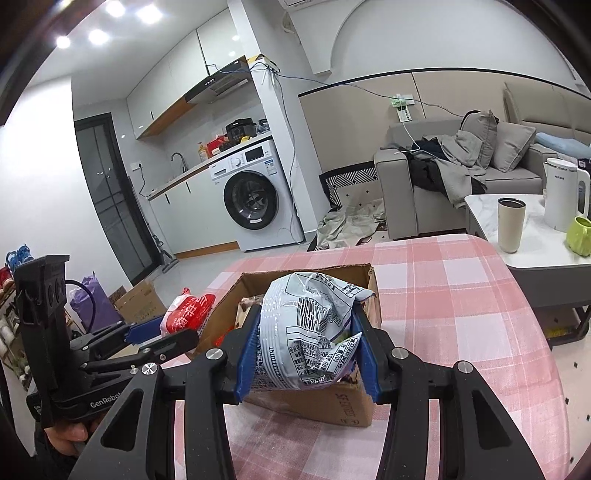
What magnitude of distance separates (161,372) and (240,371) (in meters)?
0.032

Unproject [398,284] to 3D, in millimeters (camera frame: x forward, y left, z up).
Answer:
(396, -175, -57)

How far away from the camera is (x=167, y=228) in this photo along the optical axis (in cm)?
249.8

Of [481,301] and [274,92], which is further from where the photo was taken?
[274,92]

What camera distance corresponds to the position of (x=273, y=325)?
9.9 cm

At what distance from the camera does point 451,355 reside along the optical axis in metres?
0.230

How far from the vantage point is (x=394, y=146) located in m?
1.606

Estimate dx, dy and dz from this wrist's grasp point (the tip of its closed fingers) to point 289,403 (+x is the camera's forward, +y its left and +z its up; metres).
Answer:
(0.083, 0.018, -0.130)

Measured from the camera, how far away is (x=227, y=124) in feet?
6.744

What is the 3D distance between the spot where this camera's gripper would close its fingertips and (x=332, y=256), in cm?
44.7

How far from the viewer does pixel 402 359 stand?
0.073 m

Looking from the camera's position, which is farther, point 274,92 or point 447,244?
point 274,92

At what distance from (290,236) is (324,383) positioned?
189.7 cm

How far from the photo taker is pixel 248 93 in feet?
6.015

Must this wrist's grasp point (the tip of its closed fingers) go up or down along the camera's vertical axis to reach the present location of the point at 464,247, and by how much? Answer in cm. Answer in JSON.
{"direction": "up", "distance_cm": 5.3}

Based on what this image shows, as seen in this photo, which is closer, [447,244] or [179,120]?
[447,244]

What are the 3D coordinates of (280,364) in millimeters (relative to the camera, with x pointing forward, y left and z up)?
(93, 11, -50)

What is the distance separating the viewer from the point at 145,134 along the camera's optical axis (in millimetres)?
2090

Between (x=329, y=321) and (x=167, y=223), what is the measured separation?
9.654ft

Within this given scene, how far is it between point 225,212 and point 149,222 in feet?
4.161

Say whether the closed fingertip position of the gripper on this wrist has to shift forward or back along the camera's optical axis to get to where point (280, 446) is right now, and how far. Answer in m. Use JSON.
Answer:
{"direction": "forward", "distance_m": 0.067}

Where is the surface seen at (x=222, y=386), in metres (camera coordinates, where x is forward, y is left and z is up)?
(0.065, 0.028, -0.046)

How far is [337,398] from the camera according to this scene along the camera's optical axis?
16.9 cm

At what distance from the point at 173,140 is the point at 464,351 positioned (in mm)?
3305

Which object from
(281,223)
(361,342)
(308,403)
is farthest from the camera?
(281,223)

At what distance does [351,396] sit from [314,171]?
197.4cm

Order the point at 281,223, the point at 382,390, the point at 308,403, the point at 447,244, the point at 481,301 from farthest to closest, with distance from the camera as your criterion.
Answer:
the point at 281,223 → the point at 447,244 → the point at 481,301 → the point at 308,403 → the point at 382,390
